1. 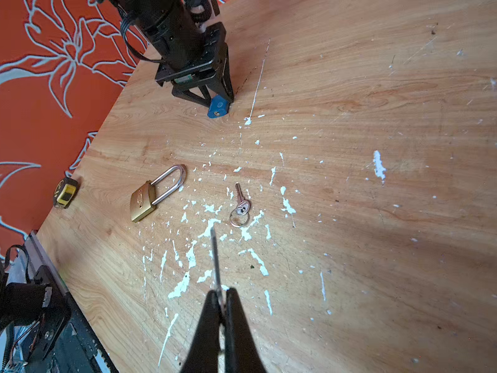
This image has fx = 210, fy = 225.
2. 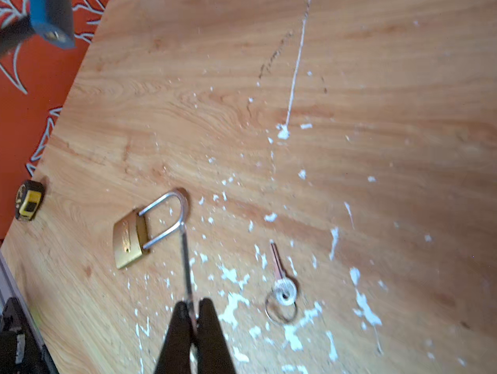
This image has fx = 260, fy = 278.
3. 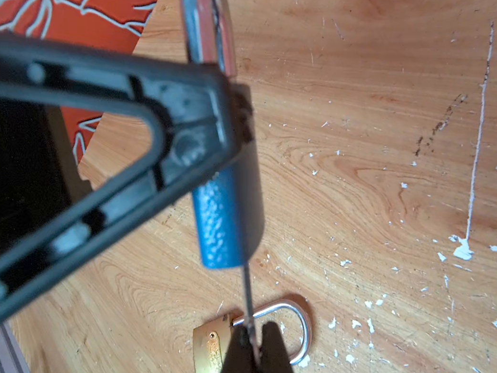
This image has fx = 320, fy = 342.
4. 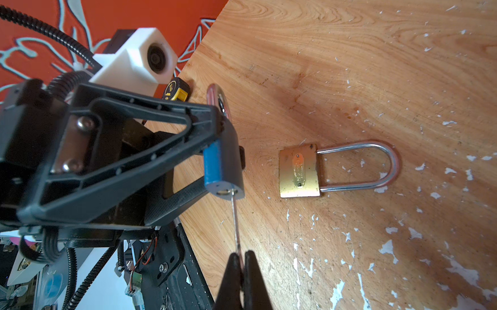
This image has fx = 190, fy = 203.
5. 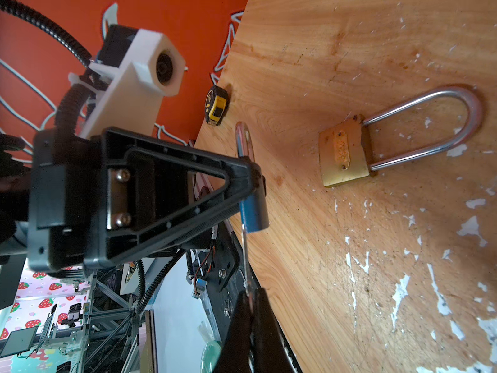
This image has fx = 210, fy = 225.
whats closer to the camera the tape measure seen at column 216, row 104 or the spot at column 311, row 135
the spot at column 311, row 135
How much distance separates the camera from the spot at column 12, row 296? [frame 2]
0.417 m
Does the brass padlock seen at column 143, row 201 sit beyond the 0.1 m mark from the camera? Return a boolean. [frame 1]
true
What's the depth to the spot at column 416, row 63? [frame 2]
0.227 m
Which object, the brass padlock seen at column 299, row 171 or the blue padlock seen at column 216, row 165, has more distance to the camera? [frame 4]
the brass padlock
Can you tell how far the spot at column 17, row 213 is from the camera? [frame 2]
0.435 m
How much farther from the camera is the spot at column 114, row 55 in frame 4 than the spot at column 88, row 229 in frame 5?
0.031 m
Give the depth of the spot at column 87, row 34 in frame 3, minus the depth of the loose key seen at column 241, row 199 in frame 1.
0.299 m
